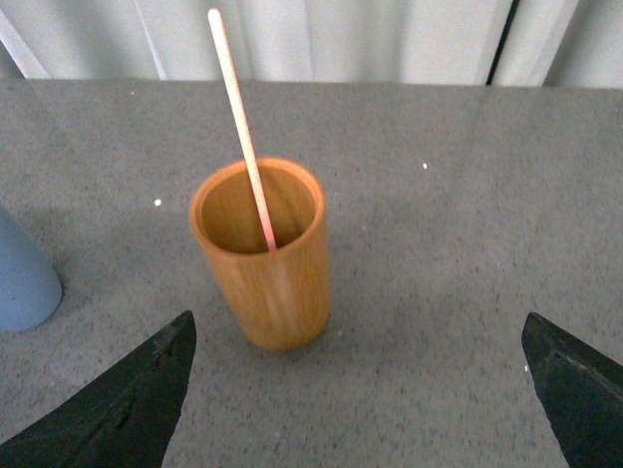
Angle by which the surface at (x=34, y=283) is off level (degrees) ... 82
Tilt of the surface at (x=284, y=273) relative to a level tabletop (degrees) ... 87
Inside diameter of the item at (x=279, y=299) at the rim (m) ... 0.073
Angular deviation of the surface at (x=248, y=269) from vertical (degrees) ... 1
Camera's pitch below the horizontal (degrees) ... 53
